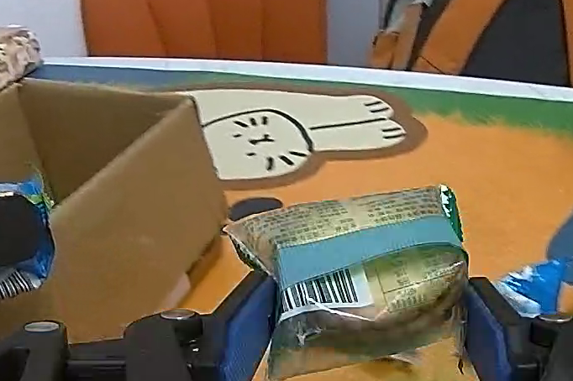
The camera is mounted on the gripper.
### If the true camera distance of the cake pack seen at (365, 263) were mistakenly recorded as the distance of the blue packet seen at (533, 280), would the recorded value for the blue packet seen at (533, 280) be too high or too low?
Too low

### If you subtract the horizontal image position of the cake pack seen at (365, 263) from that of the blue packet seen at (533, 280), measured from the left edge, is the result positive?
Yes

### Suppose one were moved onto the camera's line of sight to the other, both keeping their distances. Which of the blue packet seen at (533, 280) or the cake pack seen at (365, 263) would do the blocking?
The cake pack

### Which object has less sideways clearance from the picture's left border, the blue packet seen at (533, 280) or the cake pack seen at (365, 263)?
The cake pack

